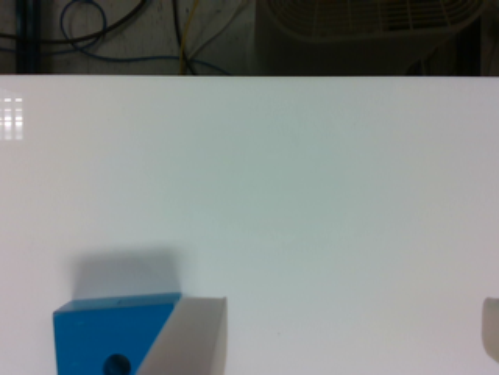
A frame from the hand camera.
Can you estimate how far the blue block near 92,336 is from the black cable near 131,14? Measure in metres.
1.081 m
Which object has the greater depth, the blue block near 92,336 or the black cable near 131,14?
the black cable
